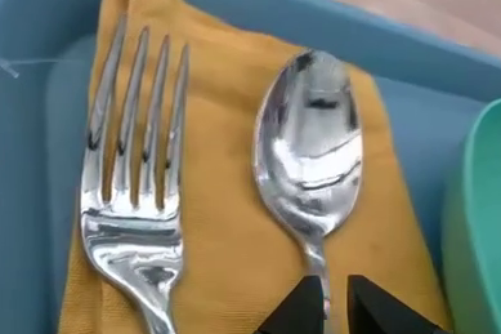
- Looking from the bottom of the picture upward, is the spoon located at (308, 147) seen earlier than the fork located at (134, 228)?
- no
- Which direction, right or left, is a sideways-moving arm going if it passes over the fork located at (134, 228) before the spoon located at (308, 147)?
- right
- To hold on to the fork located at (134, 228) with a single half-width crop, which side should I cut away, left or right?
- right
